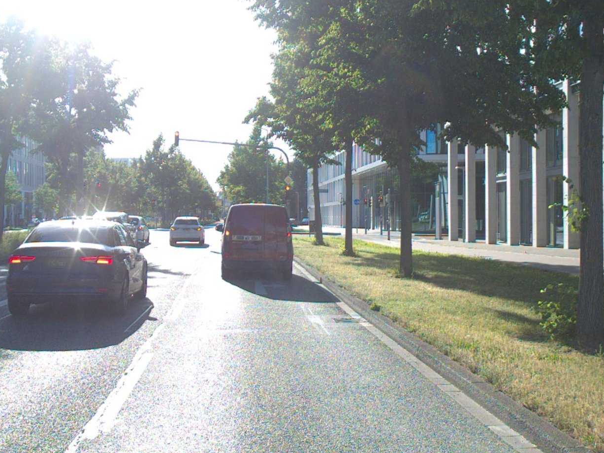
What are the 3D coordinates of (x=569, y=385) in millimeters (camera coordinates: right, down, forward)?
(2148, 1218, 6439)

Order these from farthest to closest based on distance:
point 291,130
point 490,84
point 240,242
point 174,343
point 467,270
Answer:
point 291,130
point 467,270
point 240,242
point 490,84
point 174,343

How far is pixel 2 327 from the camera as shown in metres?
10.3

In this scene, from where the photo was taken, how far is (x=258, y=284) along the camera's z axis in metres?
16.9

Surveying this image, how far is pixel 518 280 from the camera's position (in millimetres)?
16841

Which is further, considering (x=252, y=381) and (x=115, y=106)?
(x=115, y=106)

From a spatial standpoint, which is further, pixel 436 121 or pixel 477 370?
pixel 436 121

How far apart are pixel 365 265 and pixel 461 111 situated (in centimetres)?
531

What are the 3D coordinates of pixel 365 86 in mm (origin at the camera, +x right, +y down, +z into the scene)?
(1574, -3288, 19602)

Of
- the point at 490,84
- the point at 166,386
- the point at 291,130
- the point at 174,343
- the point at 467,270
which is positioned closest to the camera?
the point at 166,386

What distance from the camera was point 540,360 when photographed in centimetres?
758

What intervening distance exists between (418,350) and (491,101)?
1157 cm

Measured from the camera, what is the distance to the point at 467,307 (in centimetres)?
1220

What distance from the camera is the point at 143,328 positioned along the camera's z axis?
10.4m

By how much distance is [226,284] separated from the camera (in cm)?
1724

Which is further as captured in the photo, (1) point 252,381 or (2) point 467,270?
(2) point 467,270

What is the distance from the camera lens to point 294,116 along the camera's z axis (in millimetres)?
30431

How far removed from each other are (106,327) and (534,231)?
3259 cm

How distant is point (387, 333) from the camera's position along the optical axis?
34.3 ft

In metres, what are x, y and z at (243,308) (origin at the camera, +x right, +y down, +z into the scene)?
(-0.93, 1.25, 12.70)

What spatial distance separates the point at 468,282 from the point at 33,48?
699 inches

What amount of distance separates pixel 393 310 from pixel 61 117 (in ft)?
93.4

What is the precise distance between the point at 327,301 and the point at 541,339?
535 cm
